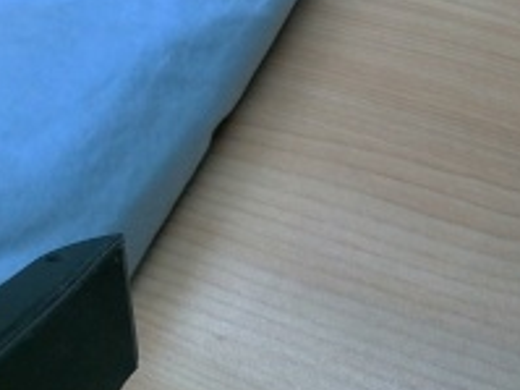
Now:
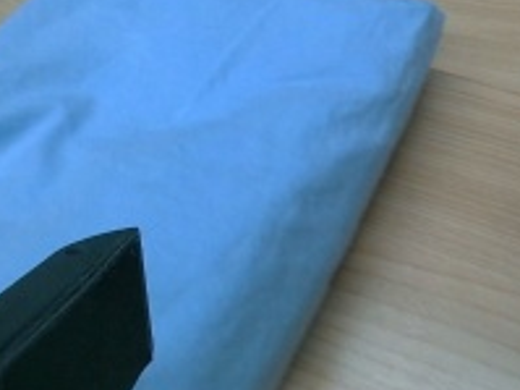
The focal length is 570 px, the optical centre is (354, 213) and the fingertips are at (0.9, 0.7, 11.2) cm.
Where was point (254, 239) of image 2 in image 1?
[124, 81]
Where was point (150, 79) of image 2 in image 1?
out of view
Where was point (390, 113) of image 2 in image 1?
out of view
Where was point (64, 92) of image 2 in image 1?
out of view
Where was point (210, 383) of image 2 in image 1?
[73, 205]
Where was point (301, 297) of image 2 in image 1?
[173, 140]
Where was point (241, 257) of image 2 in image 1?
[109, 96]
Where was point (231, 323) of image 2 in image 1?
[97, 151]
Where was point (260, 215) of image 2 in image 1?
[130, 62]
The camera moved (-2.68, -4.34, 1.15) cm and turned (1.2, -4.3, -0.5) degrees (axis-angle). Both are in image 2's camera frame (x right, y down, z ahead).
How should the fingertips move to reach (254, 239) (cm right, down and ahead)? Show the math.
In image 1: (124, 81)
Lens distortion: small
Without the rotation = (124, 81) rotated by (-1.2, 4.3, 0.5) degrees = (174, 95)
Shift in y = 95 − 239 = -144 px
Pixels from centre = 95 − 213 = -118 px
Depth = (focal length × move down − pixels from centre × move ahead) / shift = (570 × (-4.34) − (-118) × 1.15) / (-144) = (-2473.8 − (-135.7)) / (-144) = -2338.1 / (-144) = 16.2 cm
Right of the camera = (x − centre x) × depth / focal length = (254 − 354) × 16.2 / 570 = -2.8 cm
Down from the camera = (y − centre y) × depth / focal length = (239 − 213) × 16.2 / 570 = 0.7 cm
Offset = (right, down, depth) − fingertips = (-2.8, 0.7, 16.2) − (0.9, 0.7, 11.2) = (-3.7, 0.0, 5.0) cm
Is that point where the fingertips would close? no
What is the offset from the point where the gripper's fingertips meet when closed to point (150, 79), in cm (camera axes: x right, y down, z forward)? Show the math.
In image 1: out of view, so can't triangulate
Depth ≈ 22.0 cm
Right of the camera = (x − centre x) × depth / focal length = (150 − 354) × 22.0 / 570 = -7.9 cm
Down from the camera = (y − centre y) × depth / focal length = (79 − 213) × 22.0 / 570 = -5.2 cm
Offset = (right, down, depth) − fingertips = (-7.9, -5.2, 22.0) − (0.9, 0.7, 11.2) = (-8.8, -5.9, 10.8) cm
Is that point where the fingertips would close? no
